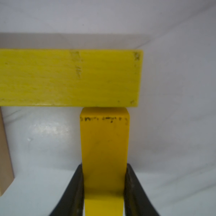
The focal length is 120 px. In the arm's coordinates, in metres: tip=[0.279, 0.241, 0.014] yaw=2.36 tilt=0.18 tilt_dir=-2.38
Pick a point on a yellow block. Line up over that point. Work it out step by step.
Yellow block: at (104, 138)
Where the gripper would land: (103, 172)
Gap right in the image: about -0.001 m
Gap up in the image: about 0.037 m
Image right, in the arm's axes = (cos(yaw), sin(yaw)) = (cos(2.36), sin(2.36)) = (-0.710, 0.704)
Image up, in the arm's axes = (-sin(yaw), cos(yaw)) = (-0.704, -0.710)
Move = gap right * image right + gap up * image up = -0.001 * (-0.710, 0.704) + 0.037 * (-0.704, -0.710) = (-0.025, -0.027) m
Goal = tip + move = (0.279, 0.241) + (-0.025, -0.027) = (0.254, 0.214) m
Distance to move = sqrt((-0.025)^2 + (-0.027)^2) = 0.037 m
Lined up before the move (within 0.02 m)? 0.037 >= 0.02, so no
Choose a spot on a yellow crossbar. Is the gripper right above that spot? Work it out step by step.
Yellow crossbar: at (56, 76)
Where the gripper would land: (103, 172)
Gap right in the image: about -0.026 m
Gap up in the image: about 0.070 m
Image right, in the arm's axes = (cos(yaw), sin(yaw)) = (cos(2.36), sin(2.36)) = (-0.710, 0.704)
Image up, in the arm's axes = (-sin(yaw), cos(yaw)) = (-0.704, -0.710)
Move = gap right * image right + gap up * image up = -0.026 * (-0.710, 0.704) + 0.070 * (-0.704, -0.710) = (-0.031, -0.068) m
Goal = tip + move = (0.279, 0.241) + (-0.031, -0.068) = (0.248, 0.173) m
Distance to move = sqrt((-0.031)^2 + (-0.068)^2) = 0.075 m
Lined up (within 0.02 m)? 0.075 >= 0.02, so no
